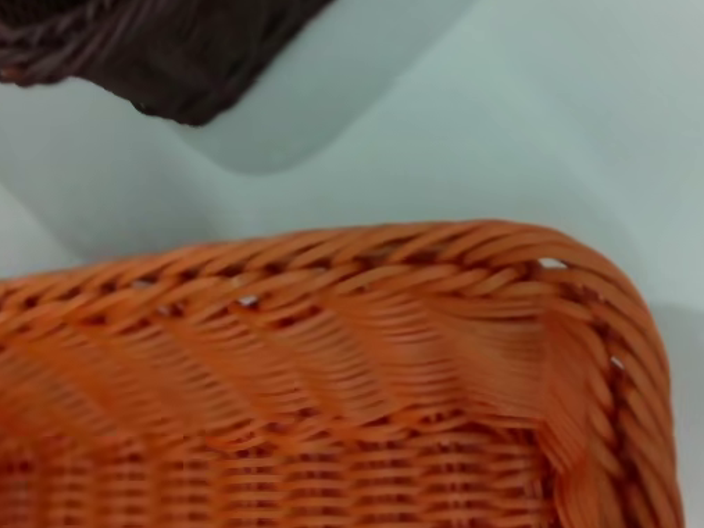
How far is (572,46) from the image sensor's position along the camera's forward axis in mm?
304

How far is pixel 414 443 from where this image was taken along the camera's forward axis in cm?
27.6

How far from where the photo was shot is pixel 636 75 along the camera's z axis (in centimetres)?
29.4

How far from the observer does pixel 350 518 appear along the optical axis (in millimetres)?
277

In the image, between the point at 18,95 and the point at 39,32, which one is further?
the point at 18,95

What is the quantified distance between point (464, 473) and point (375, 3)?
7.15 inches

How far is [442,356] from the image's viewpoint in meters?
0.249

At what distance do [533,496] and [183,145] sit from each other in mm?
186

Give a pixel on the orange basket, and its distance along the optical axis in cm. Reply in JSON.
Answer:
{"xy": [299, 403], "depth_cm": 27.7}

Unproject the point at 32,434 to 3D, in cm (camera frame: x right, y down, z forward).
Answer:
(-11.2, 6.0, 30.7)

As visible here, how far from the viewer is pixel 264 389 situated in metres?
0.274

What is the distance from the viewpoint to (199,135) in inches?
13.16

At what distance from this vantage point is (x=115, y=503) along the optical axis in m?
0.301

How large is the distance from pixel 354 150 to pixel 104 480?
0.484 ft

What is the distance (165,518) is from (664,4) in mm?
252

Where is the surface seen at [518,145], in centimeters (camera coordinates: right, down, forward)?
(6.0, -4.3, 29.9)
